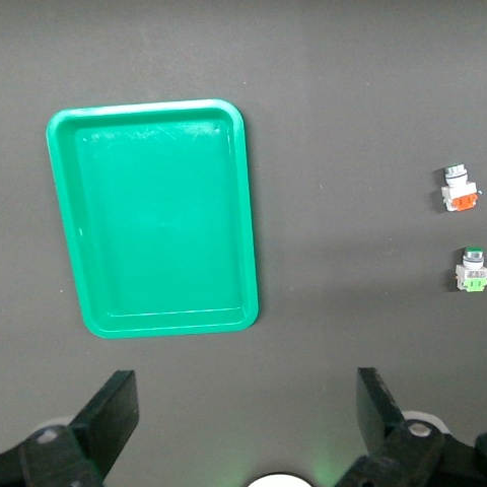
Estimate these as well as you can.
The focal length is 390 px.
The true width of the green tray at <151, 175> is 0.26 m.
